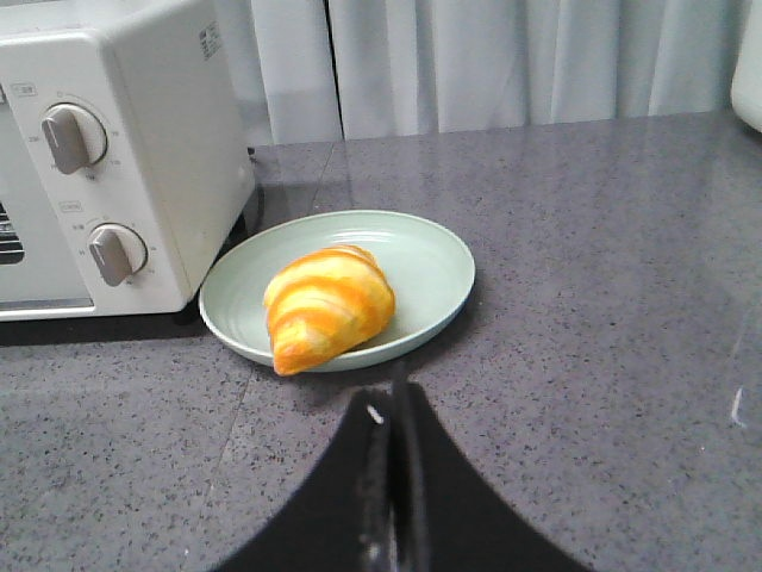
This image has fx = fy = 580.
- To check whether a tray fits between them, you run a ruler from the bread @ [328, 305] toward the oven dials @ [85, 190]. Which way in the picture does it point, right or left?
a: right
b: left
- b
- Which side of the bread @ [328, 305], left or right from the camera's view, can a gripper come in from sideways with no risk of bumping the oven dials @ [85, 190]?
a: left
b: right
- b
